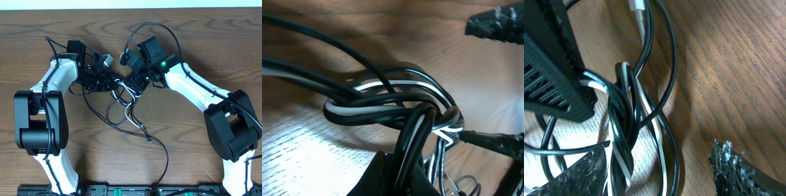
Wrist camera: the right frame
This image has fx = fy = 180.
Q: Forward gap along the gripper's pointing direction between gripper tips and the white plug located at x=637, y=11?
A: ~13.0 centimetres
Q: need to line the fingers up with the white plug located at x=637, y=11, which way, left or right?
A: Left
